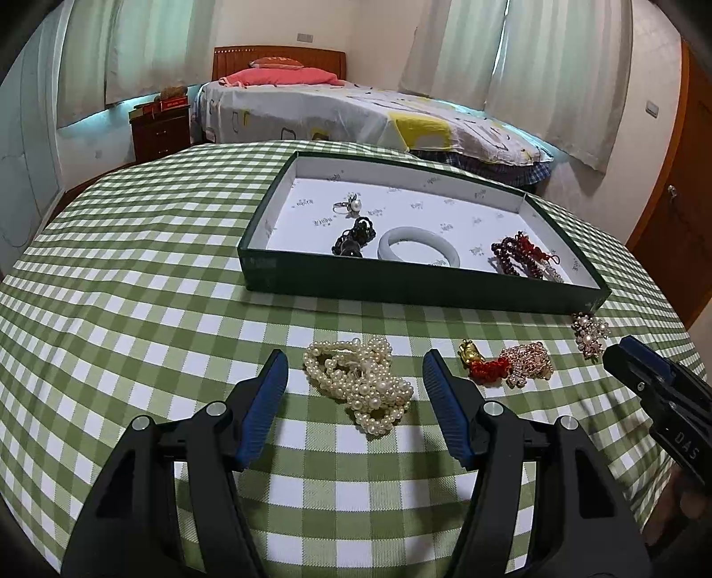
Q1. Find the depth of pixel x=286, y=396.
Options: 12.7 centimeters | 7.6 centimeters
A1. 12.7 centimeters

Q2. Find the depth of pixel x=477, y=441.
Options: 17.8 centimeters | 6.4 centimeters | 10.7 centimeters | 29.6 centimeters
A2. 6.4 centimeters

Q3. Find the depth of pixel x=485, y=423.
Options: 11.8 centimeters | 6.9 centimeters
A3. 6.9 centimeters

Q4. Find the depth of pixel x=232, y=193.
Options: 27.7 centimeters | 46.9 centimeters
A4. 27.7 centimeters

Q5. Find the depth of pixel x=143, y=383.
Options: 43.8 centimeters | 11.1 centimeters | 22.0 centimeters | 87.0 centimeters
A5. 11.1 centimeters

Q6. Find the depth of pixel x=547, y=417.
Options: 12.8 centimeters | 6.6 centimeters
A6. 12.8 centimeters

